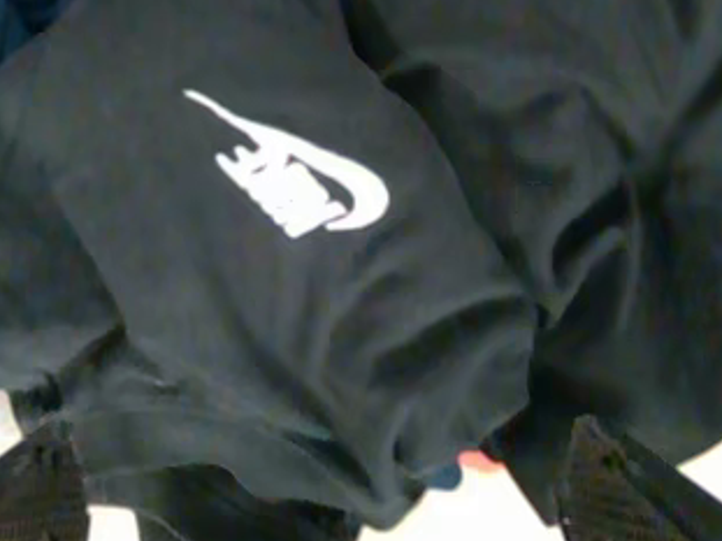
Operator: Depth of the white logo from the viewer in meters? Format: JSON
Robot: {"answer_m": 0.173}
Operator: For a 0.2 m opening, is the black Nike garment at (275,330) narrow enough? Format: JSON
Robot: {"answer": true}
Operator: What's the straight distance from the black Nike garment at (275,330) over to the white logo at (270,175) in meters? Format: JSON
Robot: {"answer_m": 0.037}
